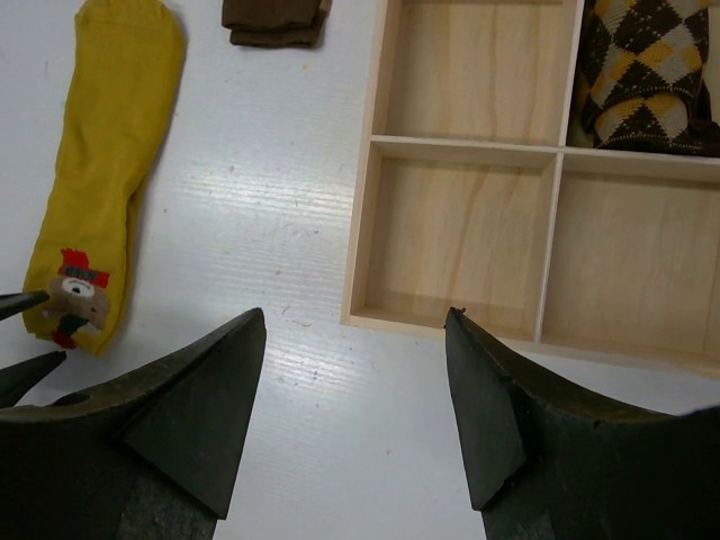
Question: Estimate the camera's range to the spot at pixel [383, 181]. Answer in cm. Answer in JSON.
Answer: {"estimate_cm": 30.4}

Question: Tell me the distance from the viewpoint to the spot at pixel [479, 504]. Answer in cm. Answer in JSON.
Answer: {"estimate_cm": 10.3}

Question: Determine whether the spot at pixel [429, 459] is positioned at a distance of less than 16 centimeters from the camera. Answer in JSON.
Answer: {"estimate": false}

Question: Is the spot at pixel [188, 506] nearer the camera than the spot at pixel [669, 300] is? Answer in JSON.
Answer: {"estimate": true}

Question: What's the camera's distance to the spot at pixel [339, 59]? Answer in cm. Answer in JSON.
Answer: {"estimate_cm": 31.4}

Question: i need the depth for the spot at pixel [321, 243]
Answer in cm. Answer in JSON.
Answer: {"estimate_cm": 31.7}

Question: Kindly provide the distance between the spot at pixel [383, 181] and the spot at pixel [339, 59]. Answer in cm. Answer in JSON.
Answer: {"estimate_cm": 9.5}

